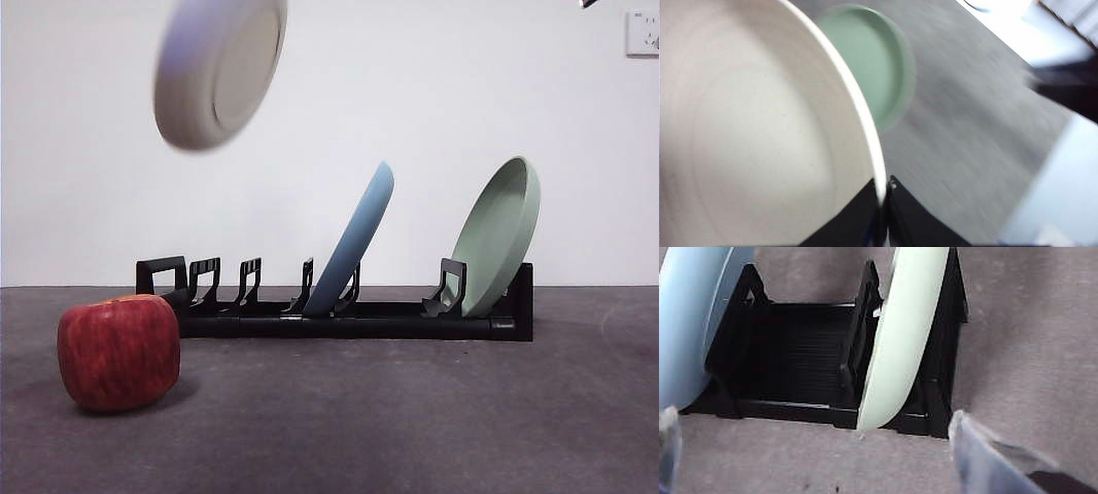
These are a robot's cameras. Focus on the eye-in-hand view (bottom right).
**Question:** How far should the end effector advance along its axis to be level with the rack seen at [785, 362], in cm?
**Answer:** 32.5 cm

**Question:** Test item: indicate whether the rack seen at [785, 362] is located left or right of the gripper.
**Answer:** left

